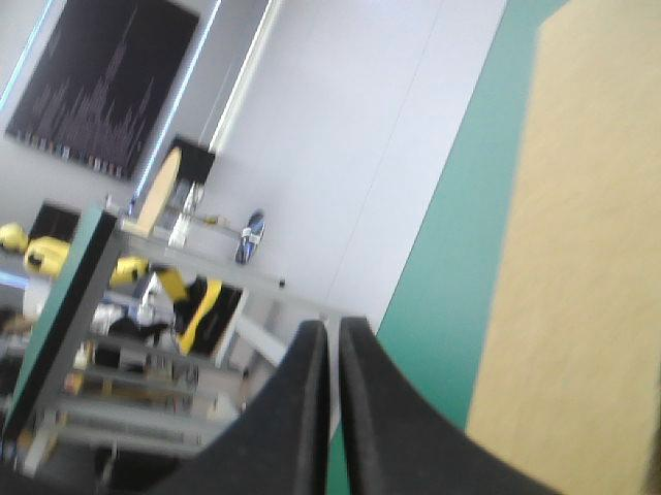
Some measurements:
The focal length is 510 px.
Query: How far is the surface at <46, 374> from me, looking through this camera?
(a) 1.63 m (b) 1.09 m
Result: a
Query: What's the range from the camera to the surface at <55, 47>?
(a) 1.10 m (b) 2.37 m (c) 11.08 m (d) 5.13 m
Result: d
Query: Which of these two is further from the camera: the surface at <153, 121>, the surface at <76, 290>?
(a) the surface at <76, 290> (b) the surface at <153, 121>
Result: b
Query: What's the depth to the surface at <73, 122>?
(a) 2.12 m (b) 3.31 m (c) 5.17 m (d) 8.08 m
Result: c
Query: In terms of depth, which comes first from the camera: the surface at <77, 96> or the surface at <208, 384>?
(a) the surface at <208, 384> (b) the surface at <77, 96>
Result: a
Query: Measure how far the surface at <46, 374> and the surface at <76, 290> are from each other.
(a) 0.45 m (b) 0.28 m
Result: b
Query: What's the straight distance from the surface at <77, 96> over to the surface at <55, 47>?
(a) 1.36 m (b) 0.51 m (c) 2.23 m (d) 0.84 m
Result: b
